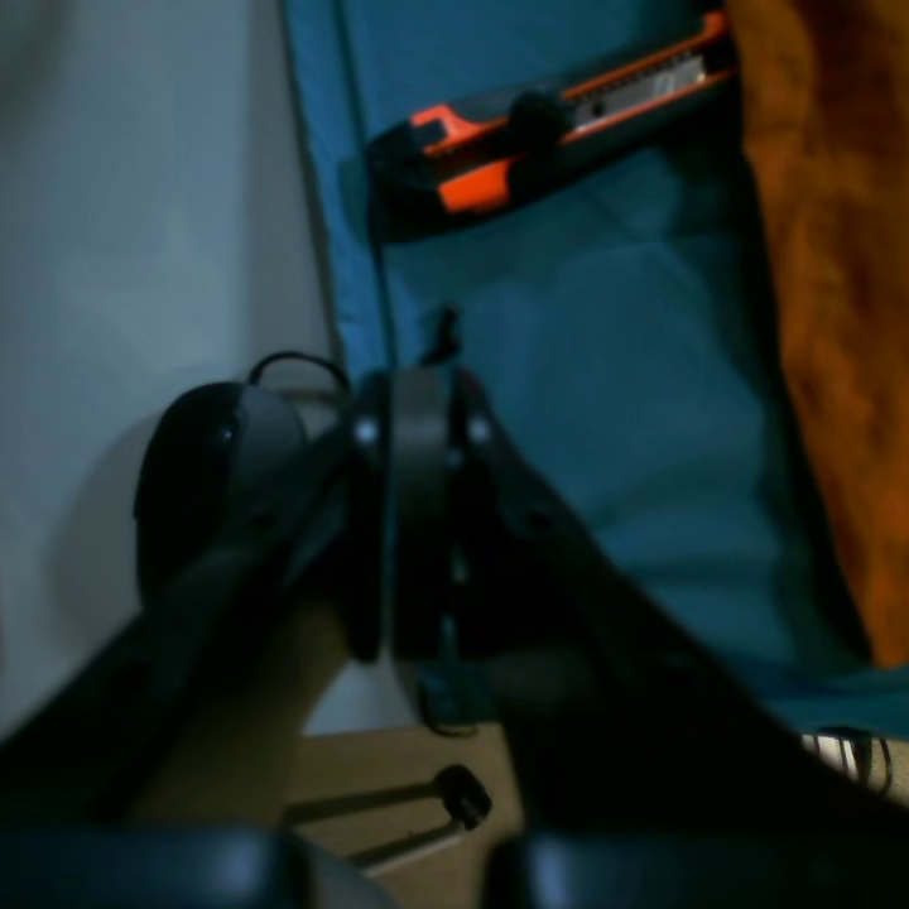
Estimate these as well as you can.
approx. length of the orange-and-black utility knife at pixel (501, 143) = 5.3 in
